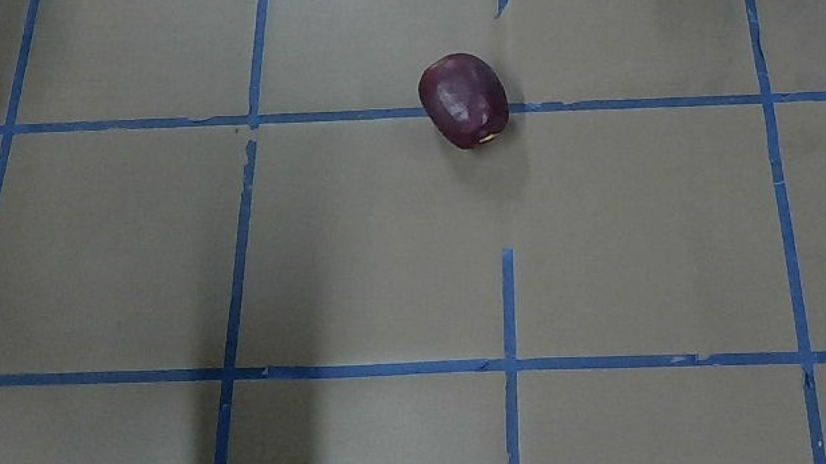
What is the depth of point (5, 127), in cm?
90.6
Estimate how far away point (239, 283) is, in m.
0.829
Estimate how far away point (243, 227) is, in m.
0.851
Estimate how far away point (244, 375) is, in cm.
79.6
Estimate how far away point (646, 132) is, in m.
0.866
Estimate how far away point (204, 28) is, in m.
0.943
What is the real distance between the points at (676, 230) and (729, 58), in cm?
18.4
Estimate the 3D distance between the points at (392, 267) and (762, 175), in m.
0.343
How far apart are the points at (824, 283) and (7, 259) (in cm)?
72.9
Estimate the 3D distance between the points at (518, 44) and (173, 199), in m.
0.357
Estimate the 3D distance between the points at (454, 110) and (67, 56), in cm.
41.7
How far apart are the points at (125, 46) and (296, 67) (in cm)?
18.1
